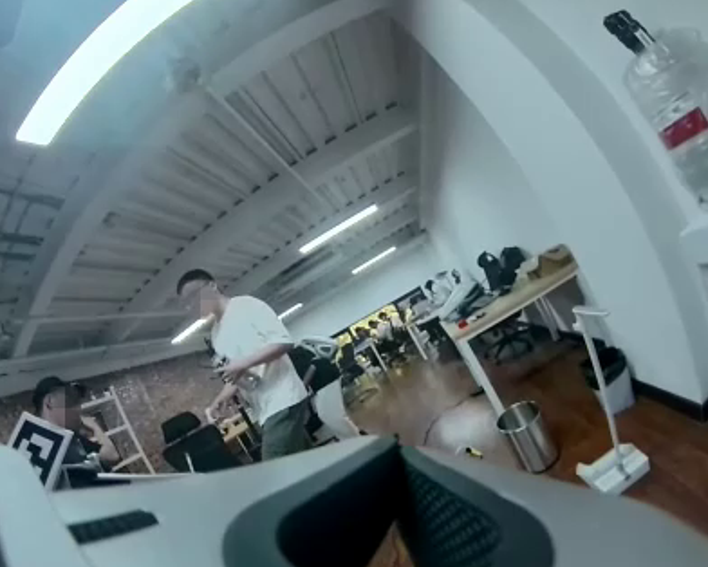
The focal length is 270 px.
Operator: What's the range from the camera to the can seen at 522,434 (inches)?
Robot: 38.8 inches
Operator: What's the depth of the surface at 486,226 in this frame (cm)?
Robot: 270.8 centimetres
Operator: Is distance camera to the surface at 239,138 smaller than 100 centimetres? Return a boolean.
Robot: false
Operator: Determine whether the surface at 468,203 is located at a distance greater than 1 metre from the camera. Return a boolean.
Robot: true
